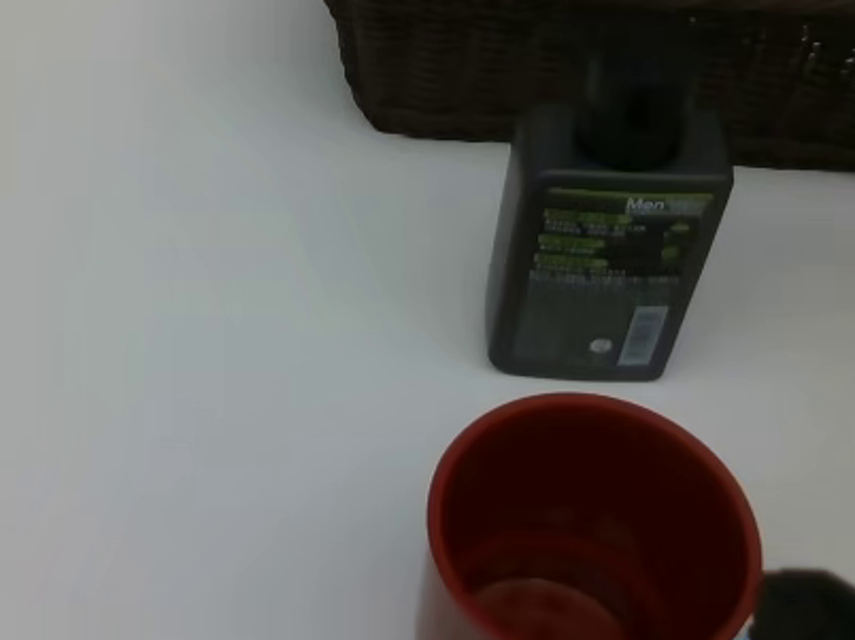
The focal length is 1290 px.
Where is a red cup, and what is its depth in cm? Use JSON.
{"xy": [594, 568], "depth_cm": 38.9}
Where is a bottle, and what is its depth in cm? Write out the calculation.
Location: (617, 179)
Edges: (506, 193), (714, 232)
Span in pixels = √((714 − 506)² + (232 − 193)²) = 212 px
Physical span ≈ 6.3 cm
Depth = focal length × physical span ÷ span in pixels = 1290 × 6.3 ÷ 212 = 38.3 cm
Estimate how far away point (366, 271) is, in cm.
48.7
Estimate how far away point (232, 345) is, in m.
0.462
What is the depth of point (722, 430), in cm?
44.2
